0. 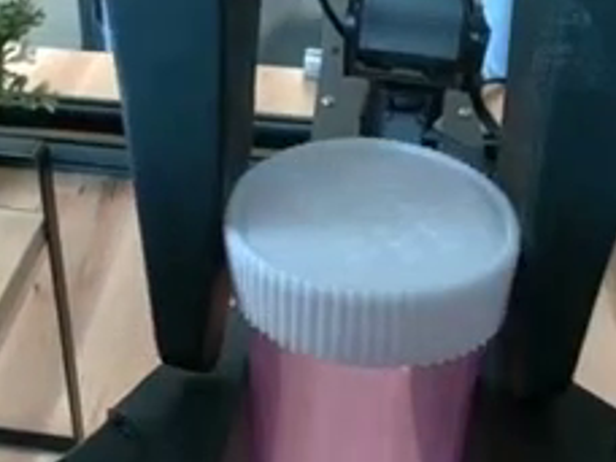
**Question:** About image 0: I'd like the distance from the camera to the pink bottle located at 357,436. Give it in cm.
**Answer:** 8.1

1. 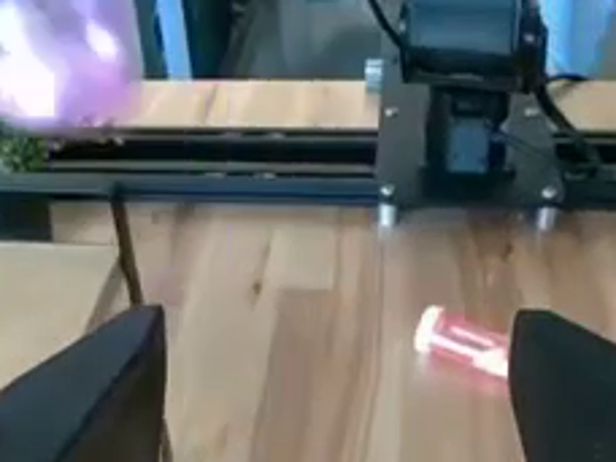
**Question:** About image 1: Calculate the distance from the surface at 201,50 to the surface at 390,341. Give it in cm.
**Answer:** 146.9

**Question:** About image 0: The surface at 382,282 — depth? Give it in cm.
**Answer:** 7.5

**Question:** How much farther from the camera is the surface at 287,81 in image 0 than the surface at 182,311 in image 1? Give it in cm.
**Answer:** 18.6

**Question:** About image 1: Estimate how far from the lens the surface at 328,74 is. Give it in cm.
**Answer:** 211.3

